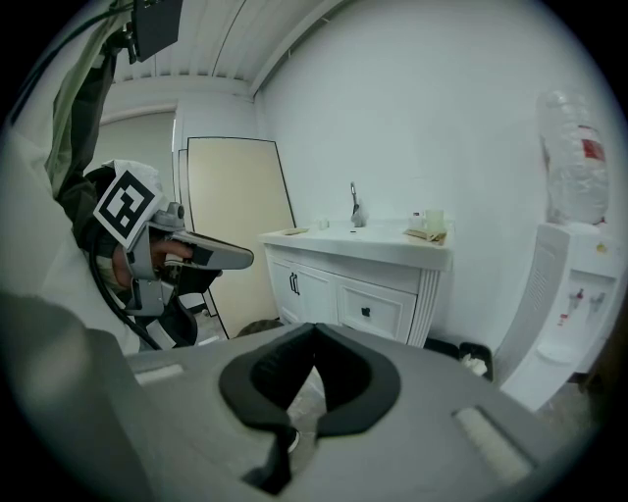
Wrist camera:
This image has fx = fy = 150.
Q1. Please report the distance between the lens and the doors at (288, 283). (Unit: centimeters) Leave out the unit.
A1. 81.7

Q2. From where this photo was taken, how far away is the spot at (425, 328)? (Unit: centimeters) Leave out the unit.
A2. 31.8

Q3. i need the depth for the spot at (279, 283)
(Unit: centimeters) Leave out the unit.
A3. 92.8

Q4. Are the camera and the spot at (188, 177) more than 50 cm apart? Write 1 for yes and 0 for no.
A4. 1

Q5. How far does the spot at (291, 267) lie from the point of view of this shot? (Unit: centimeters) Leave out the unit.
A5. 74.3

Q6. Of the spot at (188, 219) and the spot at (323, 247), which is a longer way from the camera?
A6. spot at (188, 219)

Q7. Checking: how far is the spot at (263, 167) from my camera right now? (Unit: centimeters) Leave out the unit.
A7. 125.3

